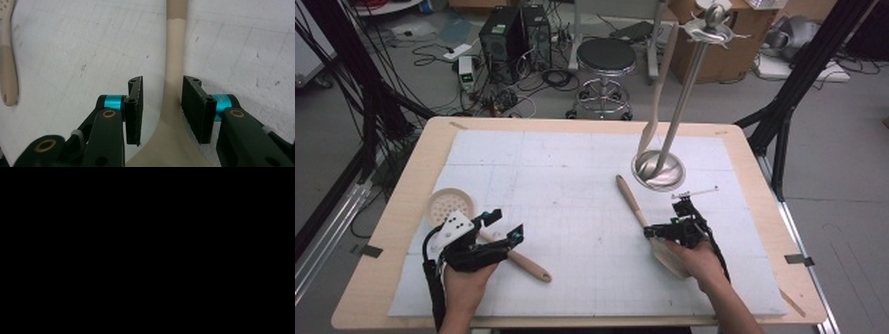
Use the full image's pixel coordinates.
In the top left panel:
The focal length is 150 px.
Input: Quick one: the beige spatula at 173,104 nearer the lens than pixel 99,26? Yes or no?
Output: Yes.
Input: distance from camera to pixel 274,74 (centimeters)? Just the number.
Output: 9.1
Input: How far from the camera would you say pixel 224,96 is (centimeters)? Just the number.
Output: 7.7
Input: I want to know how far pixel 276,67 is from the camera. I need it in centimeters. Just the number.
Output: 9.1
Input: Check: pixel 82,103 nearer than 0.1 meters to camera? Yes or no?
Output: No.
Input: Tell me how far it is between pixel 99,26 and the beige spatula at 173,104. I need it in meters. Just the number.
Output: 0.135
